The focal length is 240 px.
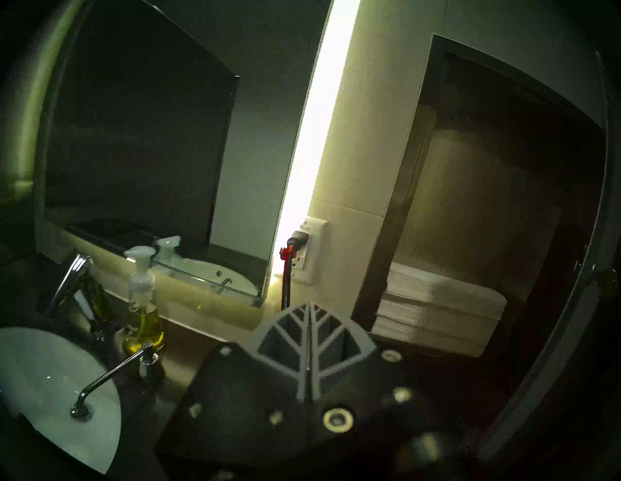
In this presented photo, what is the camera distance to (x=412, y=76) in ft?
1.056

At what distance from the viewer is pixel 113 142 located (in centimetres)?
36.2

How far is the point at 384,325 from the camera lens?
43.7cm

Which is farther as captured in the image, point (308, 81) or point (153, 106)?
point (153, 106)

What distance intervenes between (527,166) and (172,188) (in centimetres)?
63.7

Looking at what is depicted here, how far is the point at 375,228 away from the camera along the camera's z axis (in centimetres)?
38.2

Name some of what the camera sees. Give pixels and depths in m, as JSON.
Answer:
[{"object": "soap bottle", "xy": [142, 322], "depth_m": 0.380}]

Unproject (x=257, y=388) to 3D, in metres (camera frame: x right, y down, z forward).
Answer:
(-0.015, 0.042, 0.064)

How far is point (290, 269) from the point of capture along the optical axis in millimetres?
315

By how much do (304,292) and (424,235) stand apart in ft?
0.863

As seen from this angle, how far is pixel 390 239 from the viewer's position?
0.379 m

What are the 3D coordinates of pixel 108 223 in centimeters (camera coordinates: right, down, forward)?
(-38.7, -3.4, 40.2)

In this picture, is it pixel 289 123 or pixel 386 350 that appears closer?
pixel 386 350

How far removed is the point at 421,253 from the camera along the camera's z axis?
1.540 ft

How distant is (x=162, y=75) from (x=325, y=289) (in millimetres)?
452

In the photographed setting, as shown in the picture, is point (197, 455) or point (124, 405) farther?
point (124, 405)

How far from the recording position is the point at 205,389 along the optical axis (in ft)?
0.205

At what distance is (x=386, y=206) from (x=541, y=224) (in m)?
0.305
